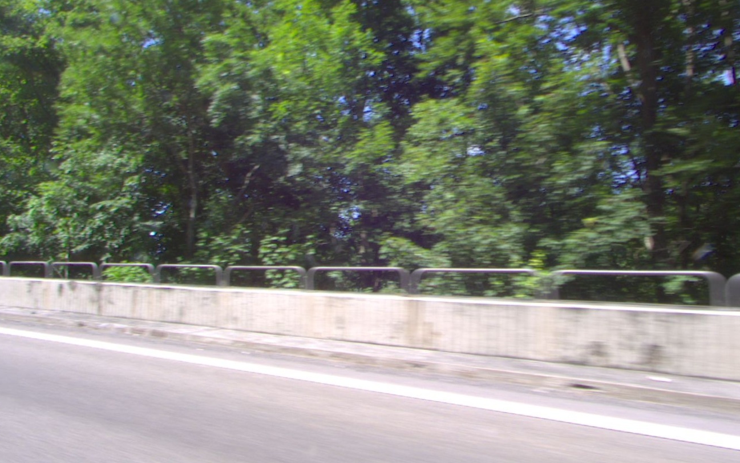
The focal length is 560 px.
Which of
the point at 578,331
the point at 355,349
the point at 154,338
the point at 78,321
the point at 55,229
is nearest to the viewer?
the point at 578,331

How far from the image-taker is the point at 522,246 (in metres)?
13.0

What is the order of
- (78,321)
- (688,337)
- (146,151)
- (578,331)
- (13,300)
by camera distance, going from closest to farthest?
(688,337), (578,331), (78,321), (13,300), (146,151)

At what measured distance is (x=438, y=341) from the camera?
25.0 ft

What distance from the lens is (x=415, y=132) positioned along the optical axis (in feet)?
64.8

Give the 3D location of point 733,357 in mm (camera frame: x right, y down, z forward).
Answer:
(3801, 1258, 5644)

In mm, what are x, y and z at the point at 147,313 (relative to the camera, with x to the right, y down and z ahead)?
(-4443, 1584, 11391)

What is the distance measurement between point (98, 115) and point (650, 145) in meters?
14.8

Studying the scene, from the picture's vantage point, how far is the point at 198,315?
34.6 ft

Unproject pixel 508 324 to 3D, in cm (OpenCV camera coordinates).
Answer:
(178, 115, 709)

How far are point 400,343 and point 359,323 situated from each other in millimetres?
762

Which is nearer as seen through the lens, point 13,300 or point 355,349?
point 355,349

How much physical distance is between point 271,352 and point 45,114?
77.9 feet

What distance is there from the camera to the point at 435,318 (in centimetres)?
767

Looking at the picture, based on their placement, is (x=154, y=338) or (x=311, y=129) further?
(x=311, y=129)

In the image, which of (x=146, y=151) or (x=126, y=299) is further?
(x=146, y=151)

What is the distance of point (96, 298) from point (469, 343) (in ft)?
29.0

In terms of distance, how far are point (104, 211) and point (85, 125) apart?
903 centimetres

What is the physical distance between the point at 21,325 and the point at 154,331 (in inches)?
143

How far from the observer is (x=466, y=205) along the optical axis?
14.1 metres

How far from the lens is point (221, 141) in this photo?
22840mm

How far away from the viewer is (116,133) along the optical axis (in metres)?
18.1

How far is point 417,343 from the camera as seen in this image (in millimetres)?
7827
